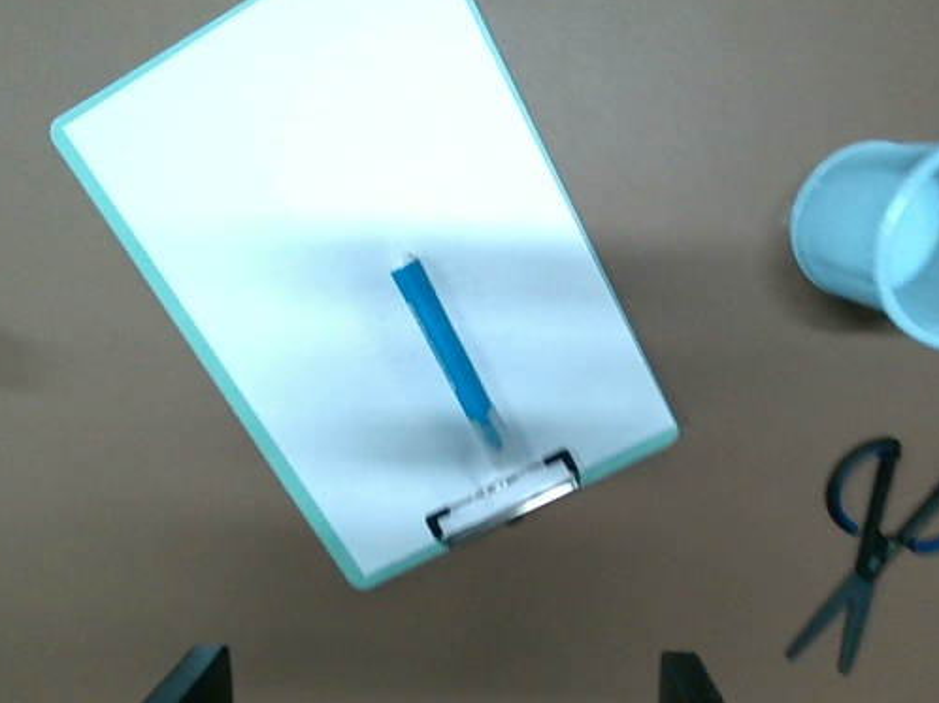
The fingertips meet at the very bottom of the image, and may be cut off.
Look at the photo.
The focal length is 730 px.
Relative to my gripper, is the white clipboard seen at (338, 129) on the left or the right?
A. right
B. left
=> B.
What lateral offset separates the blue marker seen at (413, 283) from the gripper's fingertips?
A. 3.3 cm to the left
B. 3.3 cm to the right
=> A.
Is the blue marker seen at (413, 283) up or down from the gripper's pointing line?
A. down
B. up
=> B.
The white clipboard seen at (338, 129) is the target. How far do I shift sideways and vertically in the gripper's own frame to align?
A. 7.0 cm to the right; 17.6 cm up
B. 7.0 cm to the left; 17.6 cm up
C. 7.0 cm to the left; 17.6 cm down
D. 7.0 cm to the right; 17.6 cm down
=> B.
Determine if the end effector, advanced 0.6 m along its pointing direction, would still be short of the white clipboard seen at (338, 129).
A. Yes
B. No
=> B.
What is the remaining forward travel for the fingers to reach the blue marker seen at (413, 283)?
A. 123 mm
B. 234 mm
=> B.
